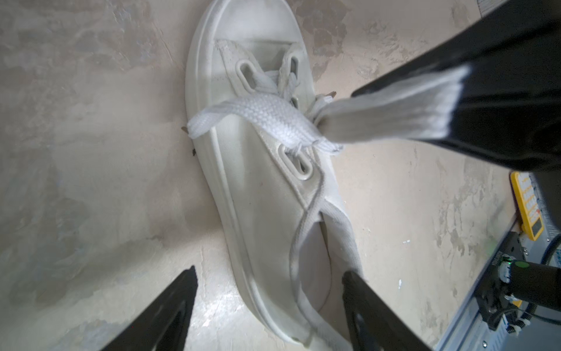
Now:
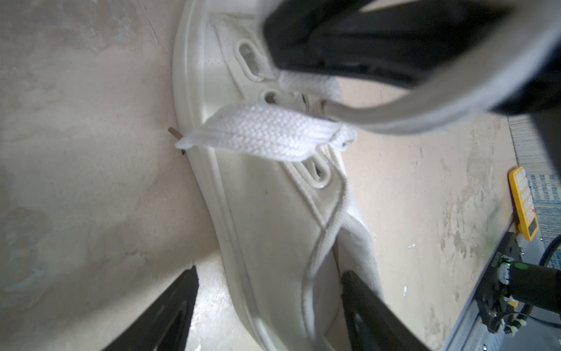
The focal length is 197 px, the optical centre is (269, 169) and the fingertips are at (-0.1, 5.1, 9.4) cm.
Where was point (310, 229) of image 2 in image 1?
[295, 211]
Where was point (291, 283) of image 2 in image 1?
[281, 256]
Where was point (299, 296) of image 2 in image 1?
[287, 266]
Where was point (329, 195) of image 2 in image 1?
[311, 185]
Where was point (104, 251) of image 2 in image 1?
[129, 235]
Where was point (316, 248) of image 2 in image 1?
[299, 225]
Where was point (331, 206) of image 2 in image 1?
[312, 193]
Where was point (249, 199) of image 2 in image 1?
[248, 191]
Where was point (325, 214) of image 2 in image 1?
[307, 199]
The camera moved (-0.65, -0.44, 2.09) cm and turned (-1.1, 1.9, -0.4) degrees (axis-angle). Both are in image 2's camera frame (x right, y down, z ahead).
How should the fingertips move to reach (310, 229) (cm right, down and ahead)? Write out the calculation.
In image 1: (295, 211)
Lens distortion: small
Without the rotation = (295, 211) rotated by (1.1, -1.9, 0.4) degrees = (288, 207)
Disparity in x = 288 - 310 = -22 px
Pixels from centre = 288 - 269 = 19 px
Depth = (focal length × move right - pixels from centre × move ahead) / disparity = (197 × (-0.65) - 19 × 2.09) / (-22) = (-128.05 - 39.71) / (-22) = -167.76 / (-22) = 7.6 cm
Right of the camera = (x - centre x) × depth / focal length = (310 - 269) × 7.6 / 197 = 1.6 cm
Down from the camera = (y - centre y) × depth / focal length = (229 - 169) × 7.6 / 197 = 2.3 cm
Offset = (right, down, depth) - fingertips = (1.6, 2.3, 7.6) - (-0.1, 5.1, 9.4) = (1.7, -2.8, -1.8) cm
Is that point where the fingertips would close? no
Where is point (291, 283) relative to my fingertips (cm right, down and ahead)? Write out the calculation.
In image 1: (281, 256)
Lens distortion: small
Without the rotation = (281, 256) rotated by (1.1, -1.9, 0.4) degrees = (274, 251)
Disparity in y = 251 - 283 = -32 px
Pixels from centre = 251 - 169 = 82 px
Depth = (focal length × move down - pixels from centre × move ahead) / disparity = (197 × (-0.44) - 82 × 2.09) / (-32) = (-86.68 - 171.38) / (-32) = -258.06 / (-32) = 8.1 cm
Right of the camera ≈ 0.9 cm
Down from the camera ≈ 4.4 cm
Offset = (right, down, depth) - fingertips = (0.9, 4.4, 8.1) - (-0.1, 5.1, 9.4) = (1.0, -0.7, -1.3) cm
Is that point where the fingertips would close? maybe
